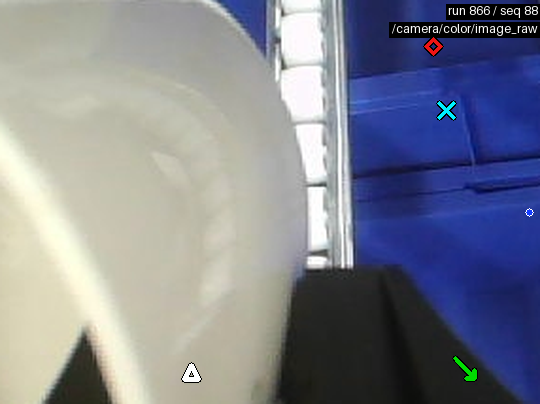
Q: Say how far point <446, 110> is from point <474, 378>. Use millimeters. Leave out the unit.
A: 669
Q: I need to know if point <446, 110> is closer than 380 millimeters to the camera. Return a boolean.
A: false
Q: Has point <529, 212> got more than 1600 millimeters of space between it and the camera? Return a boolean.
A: false
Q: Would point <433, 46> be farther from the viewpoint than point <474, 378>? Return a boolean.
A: true
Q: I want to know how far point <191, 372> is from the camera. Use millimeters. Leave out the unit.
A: 81
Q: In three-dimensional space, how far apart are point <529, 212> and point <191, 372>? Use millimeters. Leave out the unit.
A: 754
